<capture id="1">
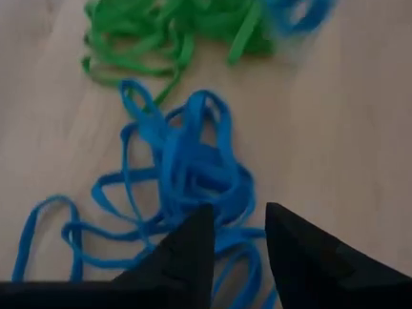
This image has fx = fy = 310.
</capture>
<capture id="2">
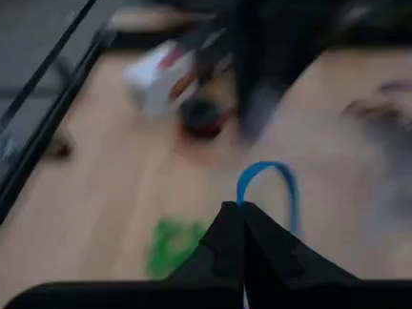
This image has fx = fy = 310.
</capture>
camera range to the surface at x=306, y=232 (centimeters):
35.3
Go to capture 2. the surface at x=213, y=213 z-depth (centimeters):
38.1
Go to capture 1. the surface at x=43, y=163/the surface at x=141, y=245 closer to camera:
surface at x=141, y=245
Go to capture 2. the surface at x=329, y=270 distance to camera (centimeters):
6.0
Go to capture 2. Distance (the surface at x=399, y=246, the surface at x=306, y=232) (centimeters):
10.0
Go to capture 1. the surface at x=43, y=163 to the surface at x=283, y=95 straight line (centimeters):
14.4
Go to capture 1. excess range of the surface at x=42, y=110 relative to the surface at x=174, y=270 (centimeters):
13.6
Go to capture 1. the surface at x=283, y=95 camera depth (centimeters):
17.7
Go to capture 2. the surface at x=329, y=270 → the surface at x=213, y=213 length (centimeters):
32.6
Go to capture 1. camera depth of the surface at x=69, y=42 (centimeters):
21.9
